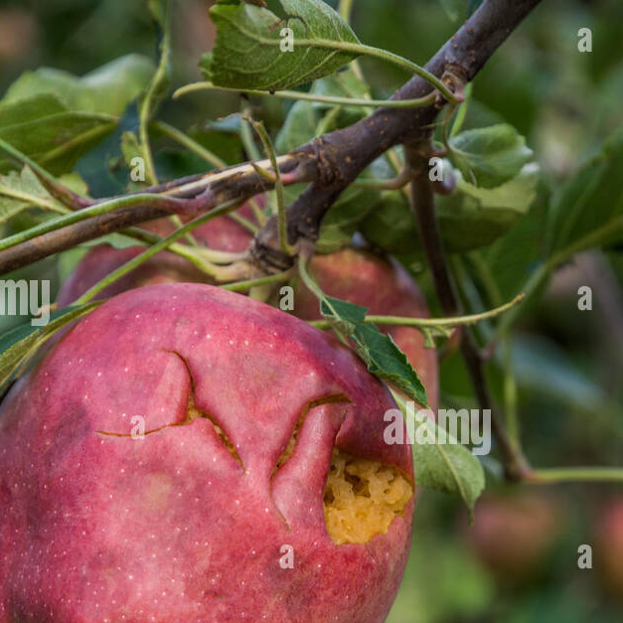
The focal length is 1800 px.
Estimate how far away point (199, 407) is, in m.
0.26
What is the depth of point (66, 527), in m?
0.26
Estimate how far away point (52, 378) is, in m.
0.26
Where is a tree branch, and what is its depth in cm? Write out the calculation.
Location: (453, 308)
Opposite edges: (406, 145), (515, 481)
Size in pixels = √((515 - 406)² + (481 - 145)²) = 353 px
Real size ≈ 5.9 cm
Distance = focal length × real size / size in pixels = 1800 × 5.9 / 353 = 30.1 cm
